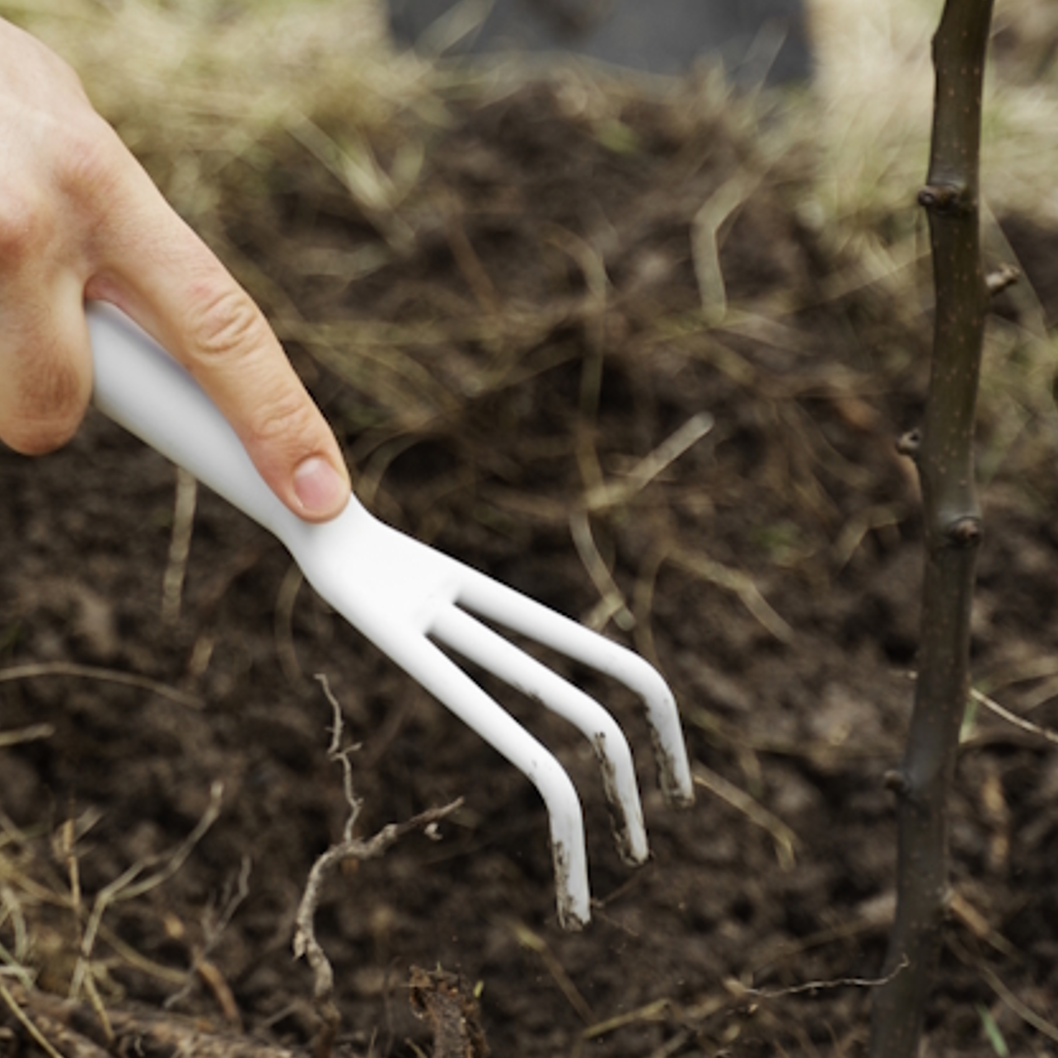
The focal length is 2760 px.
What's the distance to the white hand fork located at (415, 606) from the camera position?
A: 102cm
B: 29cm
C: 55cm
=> C
